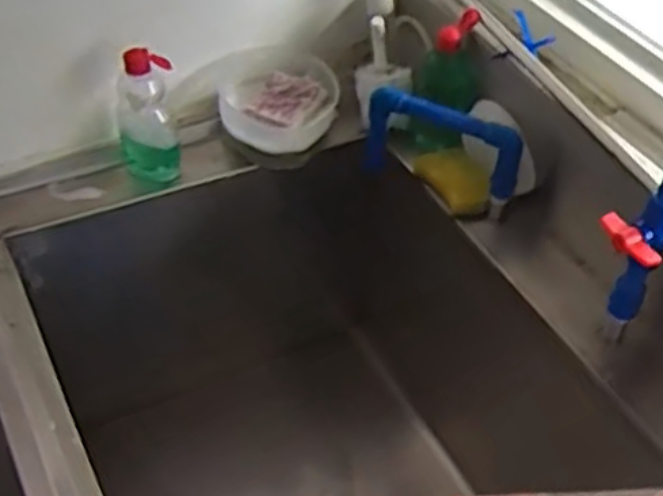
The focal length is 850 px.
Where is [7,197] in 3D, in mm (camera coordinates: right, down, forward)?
(-351, -55, 941)

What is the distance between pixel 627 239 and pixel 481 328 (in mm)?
518

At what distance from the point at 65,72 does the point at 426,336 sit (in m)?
0.62

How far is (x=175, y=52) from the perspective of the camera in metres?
1.08

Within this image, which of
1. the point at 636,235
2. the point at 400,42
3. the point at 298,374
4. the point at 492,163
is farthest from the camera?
the point at 298,374

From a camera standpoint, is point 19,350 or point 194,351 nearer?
point 19,350

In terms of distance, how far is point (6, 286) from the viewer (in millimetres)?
837

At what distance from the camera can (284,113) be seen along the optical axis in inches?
39.72

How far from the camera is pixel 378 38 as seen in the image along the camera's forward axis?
1019 mm

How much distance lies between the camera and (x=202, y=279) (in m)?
1.09

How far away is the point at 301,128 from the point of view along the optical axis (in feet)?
3.22

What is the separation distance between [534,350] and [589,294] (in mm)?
376

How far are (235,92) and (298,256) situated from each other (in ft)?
0.74

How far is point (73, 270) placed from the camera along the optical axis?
0.97 m

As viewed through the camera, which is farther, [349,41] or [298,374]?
[298,374]

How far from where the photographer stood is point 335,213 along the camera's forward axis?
1.08 meters

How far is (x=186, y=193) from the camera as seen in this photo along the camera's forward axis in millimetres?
976

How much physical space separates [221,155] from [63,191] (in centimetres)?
18.4

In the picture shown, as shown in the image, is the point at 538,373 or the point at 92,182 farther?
the point at 538,373

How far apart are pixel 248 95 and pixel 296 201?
141 millimetres

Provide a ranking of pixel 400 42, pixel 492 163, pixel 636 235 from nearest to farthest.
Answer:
pixel 636 235 < pixel 492 163 < pixel 400 42

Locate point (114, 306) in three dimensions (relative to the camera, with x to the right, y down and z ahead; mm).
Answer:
(-265, 72, 1051)

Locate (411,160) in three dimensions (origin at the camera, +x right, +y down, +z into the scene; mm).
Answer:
(95, -104, 1014)
